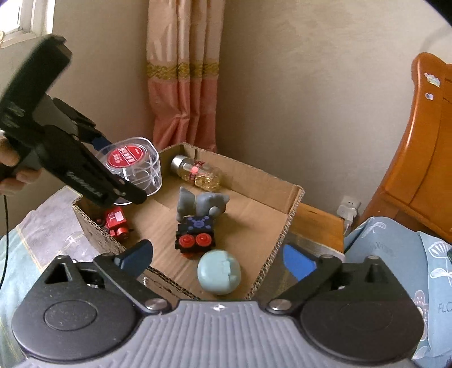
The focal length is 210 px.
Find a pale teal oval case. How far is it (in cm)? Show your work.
Location: (219, 273)
Edges: (197, 272), (241, 272)
Size in the image = 241 - 197 = 44 px
True size ~ 5.2 cm
Depth = focal length * true size / size in the image = 210 * 5.2 / 44 = 24.8 cm
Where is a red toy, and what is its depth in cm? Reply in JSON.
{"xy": [117, 222], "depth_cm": 26.9}
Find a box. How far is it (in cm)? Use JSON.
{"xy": [254, 184], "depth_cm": 37.0}
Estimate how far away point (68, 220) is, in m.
0.303
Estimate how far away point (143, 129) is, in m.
0.770
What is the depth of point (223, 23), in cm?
68.4
